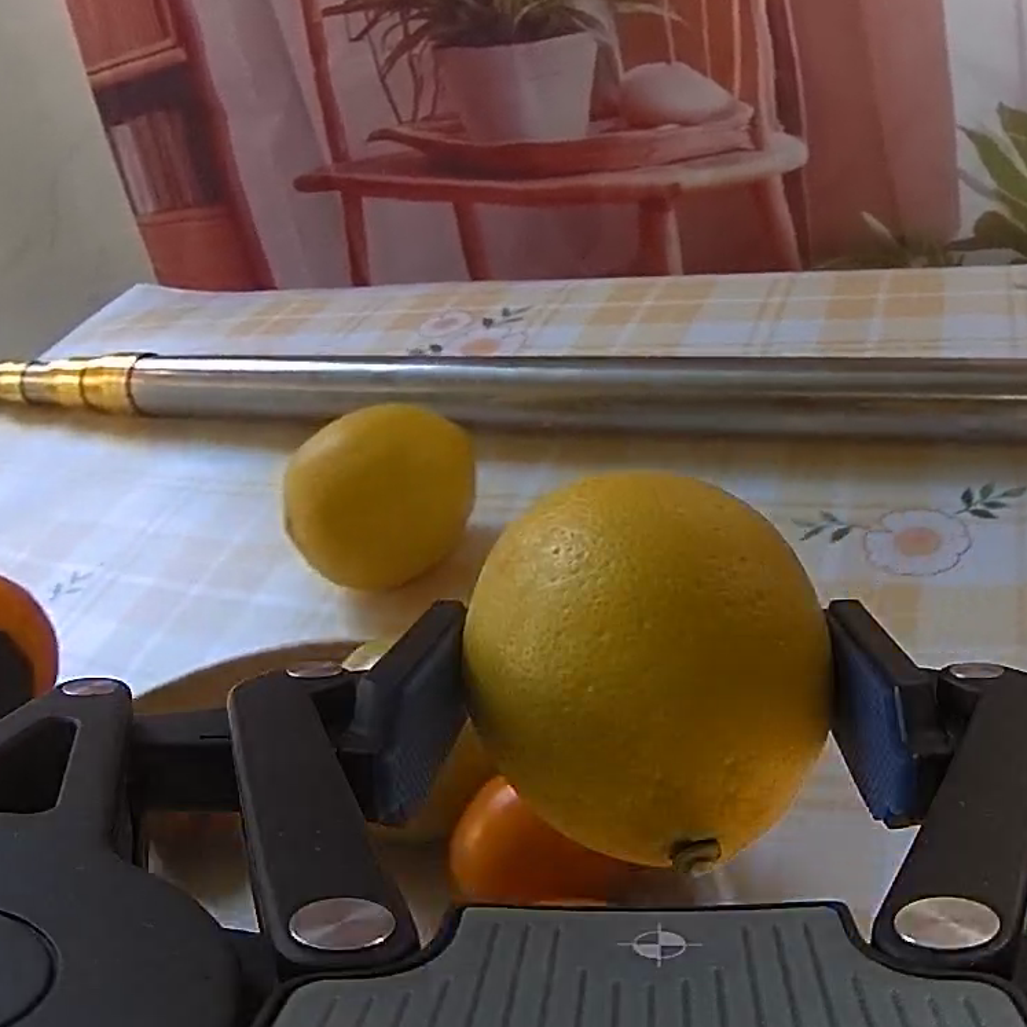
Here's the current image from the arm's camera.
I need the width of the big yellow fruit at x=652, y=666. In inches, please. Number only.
1.8
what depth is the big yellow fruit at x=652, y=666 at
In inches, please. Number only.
4.5
